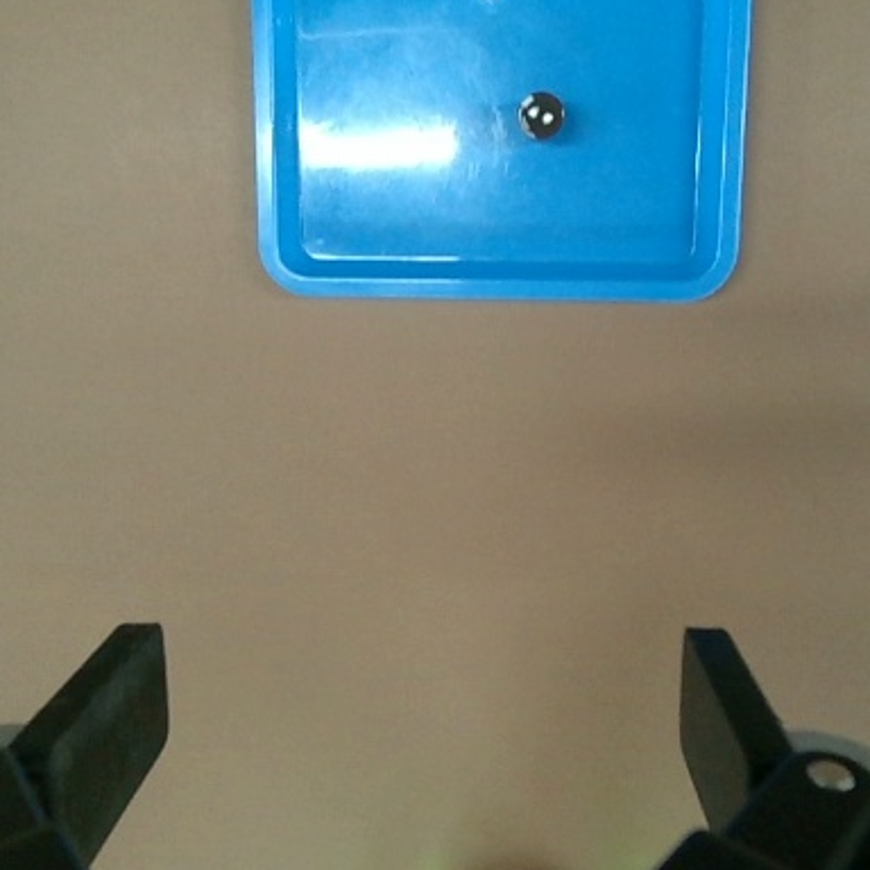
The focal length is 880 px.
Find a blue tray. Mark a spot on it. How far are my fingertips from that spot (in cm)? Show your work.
Where the fingertips would meet: at (423, 677), depth ≈ 16.4 cm
Blue tray: at (413, 19), depth ≈ 61.2 cm
Ahead = object depth − fingertip depth = 61.2 − 16.4 = 44.8 cm
Right of the fingertips ≈ -3.5 cm
Down from the fingertips ≈ -29.0 cm
Distance = √(ahead² + right² + down²) = √(44.8² + (-3.5)² + (-29.0)²) = 53.5 cm
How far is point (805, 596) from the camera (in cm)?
66.5
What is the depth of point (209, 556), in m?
0.684
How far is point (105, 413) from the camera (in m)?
0.671
